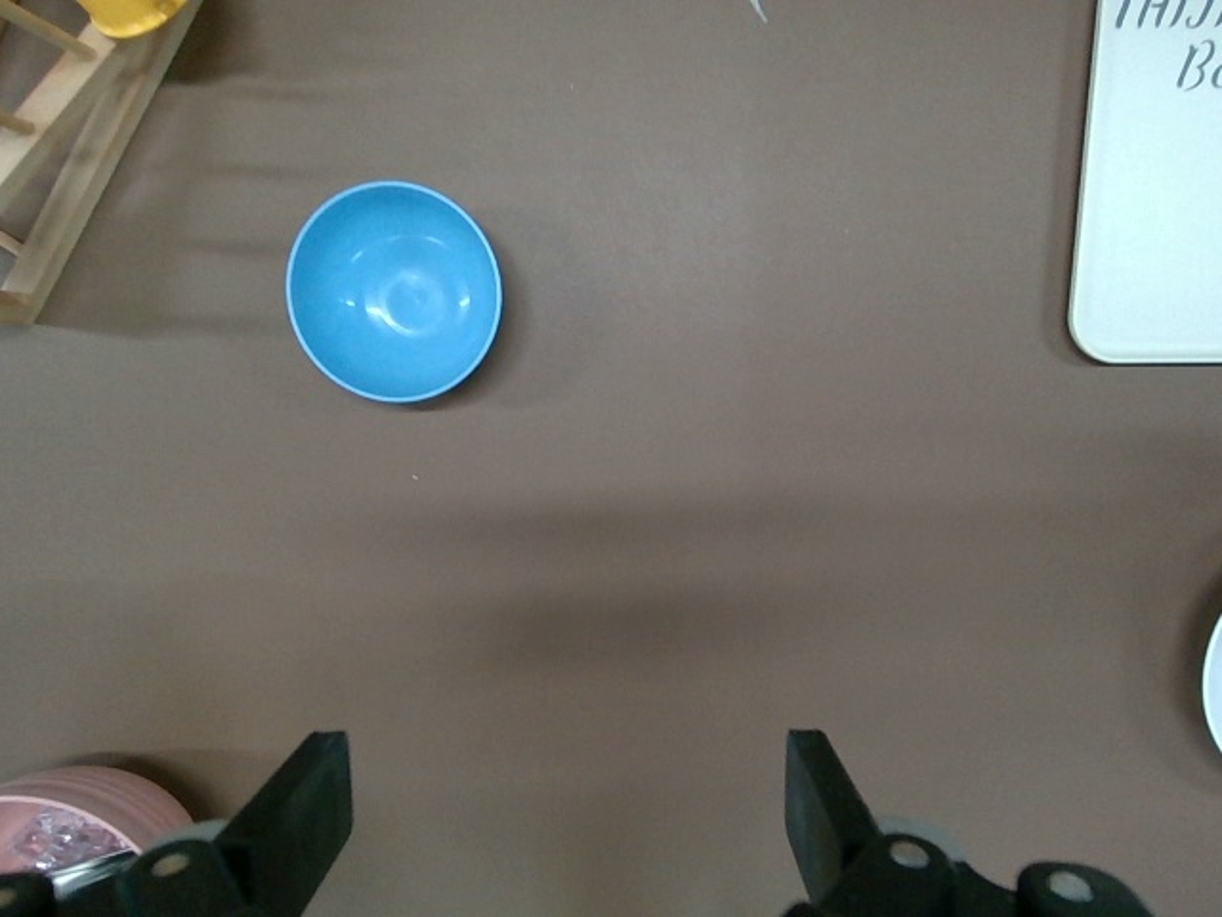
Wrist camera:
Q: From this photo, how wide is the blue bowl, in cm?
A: 13.4 centimeters
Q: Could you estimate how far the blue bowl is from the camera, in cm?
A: 49.6 centimeters
